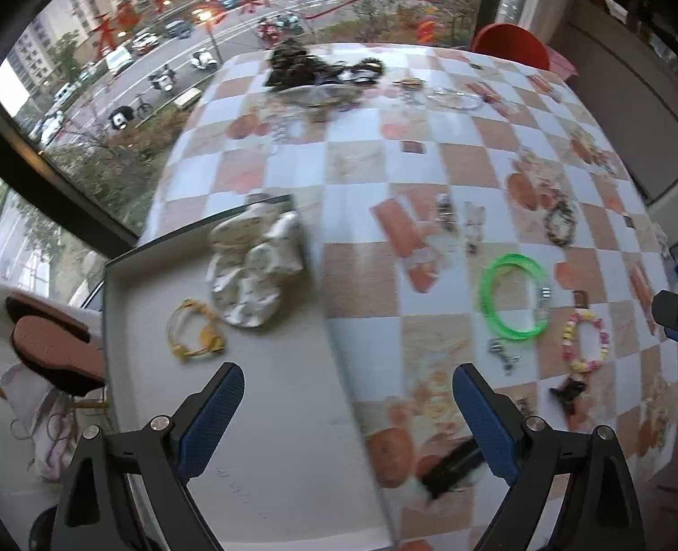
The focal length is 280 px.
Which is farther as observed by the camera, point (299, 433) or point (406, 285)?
point (406, 285)

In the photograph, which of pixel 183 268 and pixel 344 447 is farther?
pixel 183 268

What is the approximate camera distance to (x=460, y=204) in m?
0.25

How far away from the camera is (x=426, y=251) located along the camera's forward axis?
23.5cm

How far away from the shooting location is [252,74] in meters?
0.36

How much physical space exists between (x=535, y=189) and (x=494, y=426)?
30.1cm

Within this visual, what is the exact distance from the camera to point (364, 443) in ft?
0.60

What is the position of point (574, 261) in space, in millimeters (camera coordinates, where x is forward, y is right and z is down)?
(221, 256, -19)

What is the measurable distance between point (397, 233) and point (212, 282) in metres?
0.17

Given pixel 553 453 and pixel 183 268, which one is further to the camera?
pixel 183 268

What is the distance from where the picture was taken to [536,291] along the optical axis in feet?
0.70

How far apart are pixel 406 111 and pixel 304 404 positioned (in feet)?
1.14

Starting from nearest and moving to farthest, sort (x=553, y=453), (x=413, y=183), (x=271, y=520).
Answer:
(x=553, y=453) < (x=271, y=520) < (x=413, y=183)

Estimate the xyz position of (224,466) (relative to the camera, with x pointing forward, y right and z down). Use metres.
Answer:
(0.174, -0.097, 0.156)

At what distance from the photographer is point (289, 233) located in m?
0.19

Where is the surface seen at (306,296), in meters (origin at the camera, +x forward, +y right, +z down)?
(0.224, -0.026, 0.017)

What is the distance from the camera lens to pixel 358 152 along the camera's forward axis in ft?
0.92

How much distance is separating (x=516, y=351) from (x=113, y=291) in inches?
15.29

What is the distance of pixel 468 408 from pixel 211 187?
305 mm

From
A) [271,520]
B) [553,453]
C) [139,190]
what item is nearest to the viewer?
[553,453]

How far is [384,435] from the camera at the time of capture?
0.609 ft

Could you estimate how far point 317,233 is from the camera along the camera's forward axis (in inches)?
9.76

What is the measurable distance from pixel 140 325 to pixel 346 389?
0.680 ft
